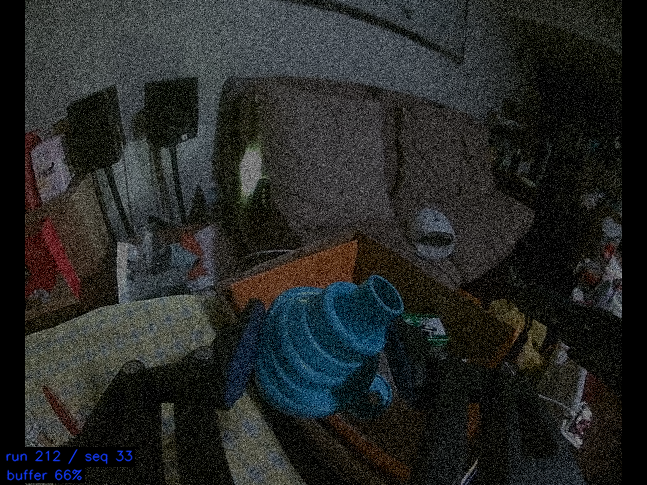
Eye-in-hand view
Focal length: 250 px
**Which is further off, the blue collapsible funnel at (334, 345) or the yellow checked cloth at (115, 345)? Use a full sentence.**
From the camera's viewpoint, the farther of the blue collapsible funnel at (334, 345) and the yellow checked cloth at (115, 345) is the yellow checked cloth.

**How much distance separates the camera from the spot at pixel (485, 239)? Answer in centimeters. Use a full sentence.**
From the viewpoint of this photo, the spot at pixel (485, 239) is 98.0 cm away.

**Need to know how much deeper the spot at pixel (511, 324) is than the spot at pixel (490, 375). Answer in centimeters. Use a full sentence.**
From the camera, the spot at pixel (511, 324) is more distant than the spot at pixel (490, 375) by 57.3 cm.

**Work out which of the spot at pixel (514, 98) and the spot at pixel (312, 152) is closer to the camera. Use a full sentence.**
In the depth comparison of the spot at pixel (514, 98) and the spot at pixel (312, 152), the closer one is the spot at pixel (312, 152).

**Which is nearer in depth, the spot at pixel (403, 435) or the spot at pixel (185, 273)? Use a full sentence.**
Of the spot at pixel (185, 273) and the spot at pixel (403, 435), the one nearer the lens is the spot at pixel (403, 435).

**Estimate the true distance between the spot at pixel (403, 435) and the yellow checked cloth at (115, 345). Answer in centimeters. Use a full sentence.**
The 3D distance between the spot at pixel (403, 435) and the yellow checked cloth at (115, 345) comes to 38.2 cm.

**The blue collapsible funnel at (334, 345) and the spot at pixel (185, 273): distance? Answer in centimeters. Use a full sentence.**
The direct distance between the blue collapsible funnel at (334, 345) and the spot at pixel (185, 273) works out to 56.2 cm.

